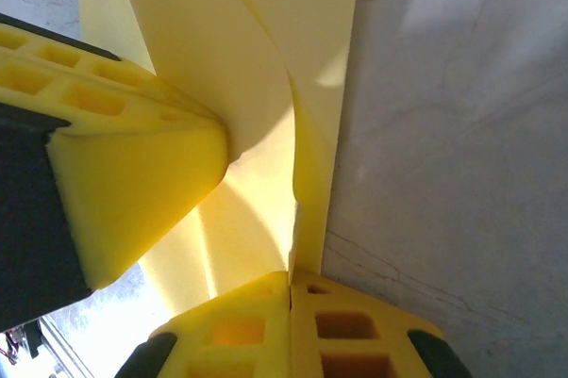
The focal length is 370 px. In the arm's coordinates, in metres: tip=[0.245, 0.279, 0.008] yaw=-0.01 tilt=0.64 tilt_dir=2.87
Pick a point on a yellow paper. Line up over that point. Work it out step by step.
Yellow paper: pixel (244, 8)
Where the gripper would land: (295, 289)
Gap right in the image ~ -0.008 m
Gap up in the image ~ 0.067 m
Image right, in the arm's axes = (cos(yaw), sin(yaw)) = (cos(-0.01), sin(-0.01)) = (1.000, -0.010)
Image up, in the arm's axes = (-sin(yaw), cos(yaw)) = (0.010, 1.000)
Move = gap right * image right + gap up * image up = -0.008 * (1.000, -0.010) + 0.067 * (0.010, 1.000) = (-0.007, 0.067) m
Goal = tip + move = (0.245, 0.279) + (-0.007, 0.067) = (0.238, 0.346) m
Length of the move = sqrt((-0.007)**2 + 0.067**2) = 0.067 m
Lined up to begin with (within 0.02 m)? 0.067 >= 0.02, so no
